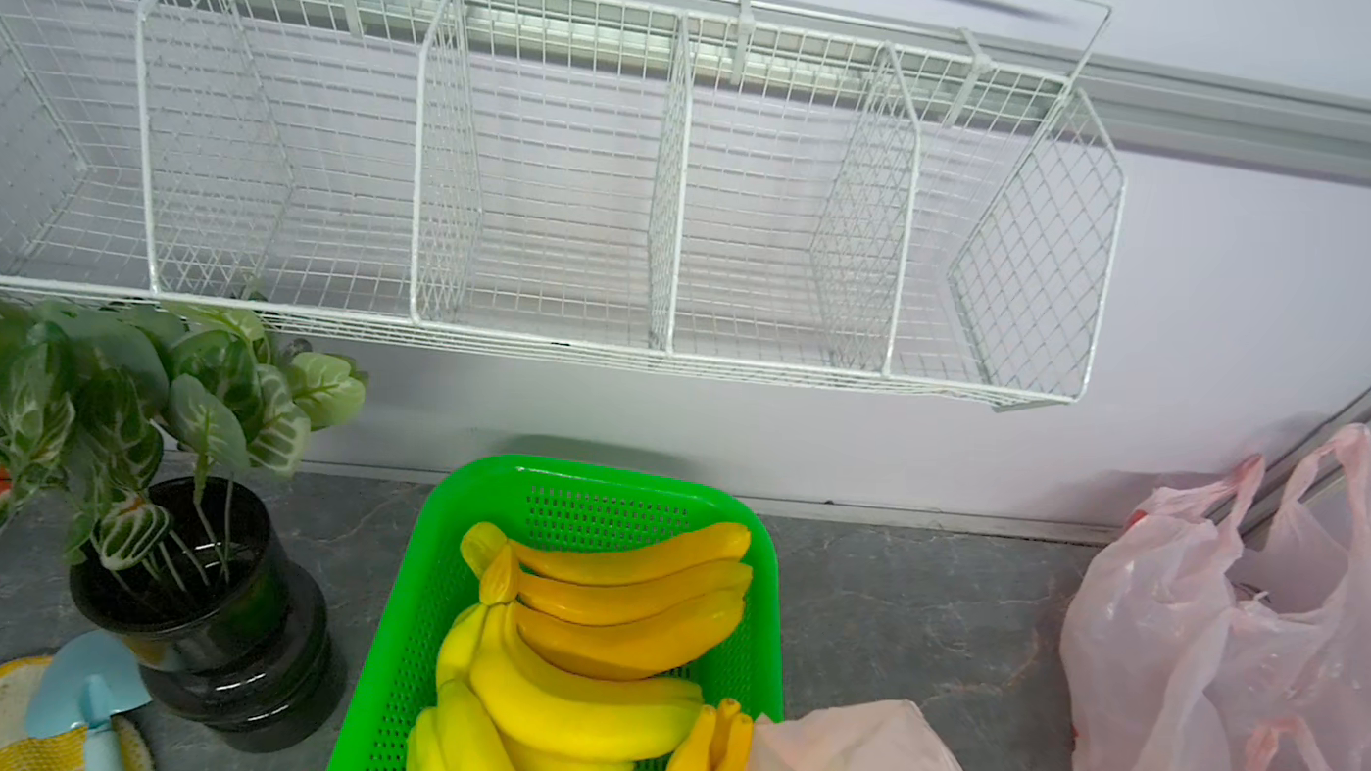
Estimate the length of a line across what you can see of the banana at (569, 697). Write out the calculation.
Actual size ≈ 14.2 cm
Edges: (474, 654), (677, 745)
Size in pixels = √((677 − 474)² + (745 − 654)²) = 222 px
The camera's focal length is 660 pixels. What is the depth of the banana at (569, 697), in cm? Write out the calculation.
Distance = focal length × actual size ÷ size in pixels = 660 × 14.2 ÷ 222 = 42.2 cm
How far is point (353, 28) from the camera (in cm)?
36.1
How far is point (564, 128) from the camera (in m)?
0.41
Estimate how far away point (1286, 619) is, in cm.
54.6
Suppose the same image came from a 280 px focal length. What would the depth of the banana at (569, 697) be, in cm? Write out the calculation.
Distance = focal length × actual size ÷ size in pixels = 280 × 14.2 ÷ 222 = 17.9 cm
